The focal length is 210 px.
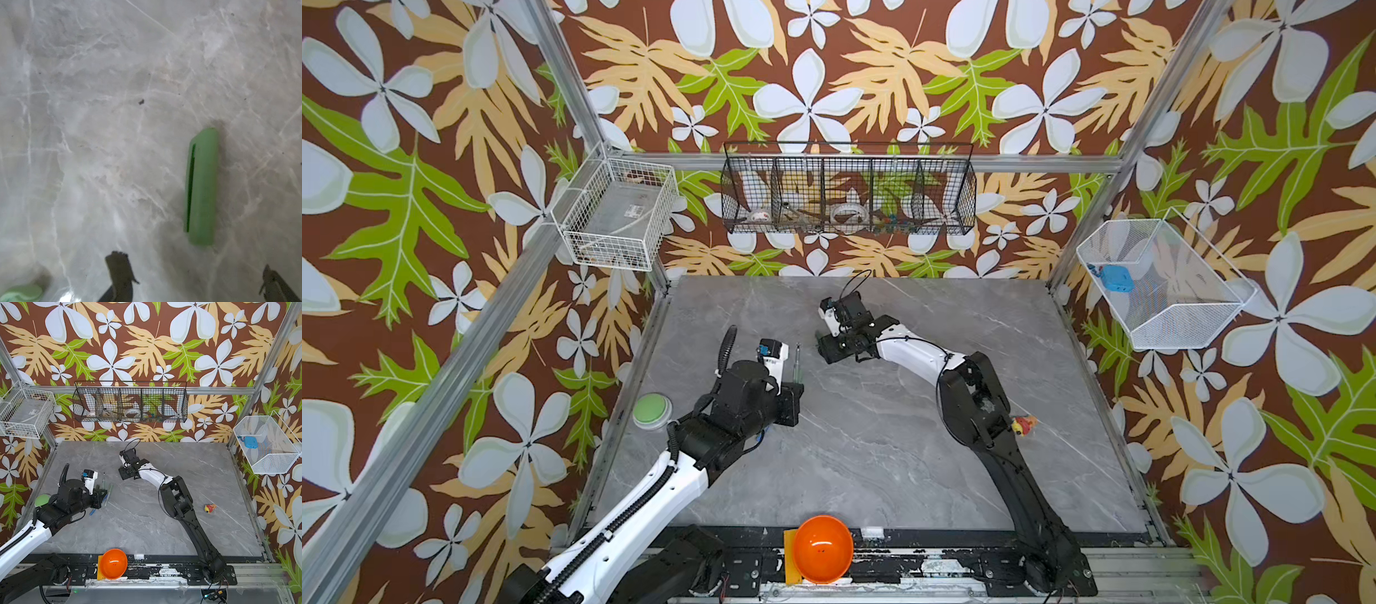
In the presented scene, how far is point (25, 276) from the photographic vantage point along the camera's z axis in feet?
0.465

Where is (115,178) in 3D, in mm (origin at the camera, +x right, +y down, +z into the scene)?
(-20, 16, 136)

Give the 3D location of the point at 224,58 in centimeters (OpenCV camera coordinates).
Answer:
(4.7, -5.5, 13.0)

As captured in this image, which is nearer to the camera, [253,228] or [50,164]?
[253,228]

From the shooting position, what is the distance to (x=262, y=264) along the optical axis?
0.098 meters

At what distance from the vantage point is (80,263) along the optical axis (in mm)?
132

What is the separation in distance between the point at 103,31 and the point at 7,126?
3.60 inches

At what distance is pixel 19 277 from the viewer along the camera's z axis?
0.143 m

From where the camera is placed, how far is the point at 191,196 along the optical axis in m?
0.112

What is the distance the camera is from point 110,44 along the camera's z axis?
161 mm

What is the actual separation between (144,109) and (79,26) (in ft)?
0.268

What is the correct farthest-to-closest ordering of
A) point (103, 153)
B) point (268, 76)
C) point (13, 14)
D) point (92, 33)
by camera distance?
point (13, 14) > point (92, 33) > point (103, 153) > point (268, 76)

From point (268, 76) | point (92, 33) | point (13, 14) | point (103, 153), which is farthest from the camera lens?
point (13, 14)

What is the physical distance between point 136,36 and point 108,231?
12.1 centimetres

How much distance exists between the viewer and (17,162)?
16.3 centimetres

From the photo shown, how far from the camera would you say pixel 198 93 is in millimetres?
131

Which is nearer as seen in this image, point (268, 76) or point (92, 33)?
point (268, 76)

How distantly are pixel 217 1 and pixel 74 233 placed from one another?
166 millimetres

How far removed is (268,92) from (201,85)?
0.041 meters

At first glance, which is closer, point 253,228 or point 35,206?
point 253,228

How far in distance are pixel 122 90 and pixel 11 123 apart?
8.1 centimetres

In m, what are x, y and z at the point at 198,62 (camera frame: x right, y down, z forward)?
(0.031, -0.053, 0.136)

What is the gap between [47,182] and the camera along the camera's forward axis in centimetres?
15.2
